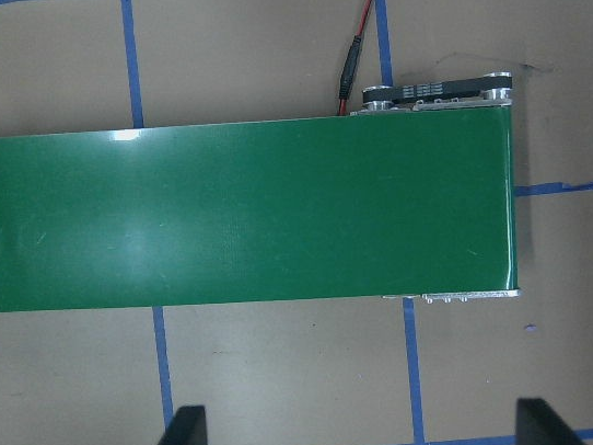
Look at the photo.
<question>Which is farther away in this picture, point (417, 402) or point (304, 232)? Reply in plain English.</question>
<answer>Checking point (417, 402) against point (304, 232), the farther from the camera turns out to be point (417, 402).</answer>
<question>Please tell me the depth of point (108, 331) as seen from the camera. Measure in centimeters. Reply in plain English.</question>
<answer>From the look of it, point (108, 331) is 51.3 centimeters from the camera.</answer>
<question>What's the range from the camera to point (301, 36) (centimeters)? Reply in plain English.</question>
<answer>Looking through the camera, point (301, 36) is about 48.4 centimeters away.</answer>
